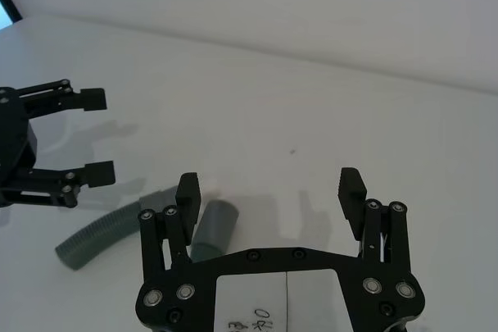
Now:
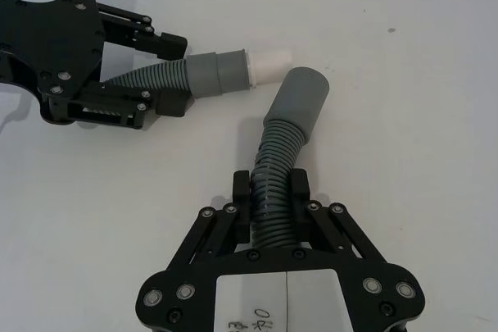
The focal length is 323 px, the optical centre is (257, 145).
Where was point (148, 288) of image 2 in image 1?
on the gripper
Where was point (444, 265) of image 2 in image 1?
out of view
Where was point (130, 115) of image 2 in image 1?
moved
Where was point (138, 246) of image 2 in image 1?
out of view
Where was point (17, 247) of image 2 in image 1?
out of view
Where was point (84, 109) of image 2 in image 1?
moved
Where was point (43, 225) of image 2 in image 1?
out of view
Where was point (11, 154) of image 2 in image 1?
out of view
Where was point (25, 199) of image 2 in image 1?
out of view
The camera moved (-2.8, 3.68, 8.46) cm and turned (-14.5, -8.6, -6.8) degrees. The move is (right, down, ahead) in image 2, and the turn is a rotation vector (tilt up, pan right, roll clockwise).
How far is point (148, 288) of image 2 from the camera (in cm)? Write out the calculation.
Same point in image 1: it moves with the camera, so can't triangulate
Depth ~ 10.5 cm
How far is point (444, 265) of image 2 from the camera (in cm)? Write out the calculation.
Same point in image 1: out of view, so can't triangulate
Depth ~ 14.5 cm
